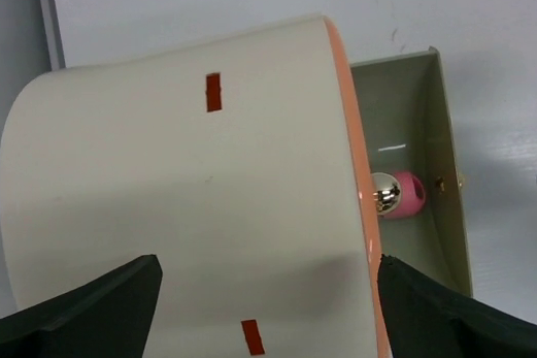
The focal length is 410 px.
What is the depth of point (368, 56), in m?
0.413
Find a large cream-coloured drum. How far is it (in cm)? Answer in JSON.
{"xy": [187, 226], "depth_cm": 17.6}
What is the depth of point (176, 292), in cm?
18.1
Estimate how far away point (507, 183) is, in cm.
40.7
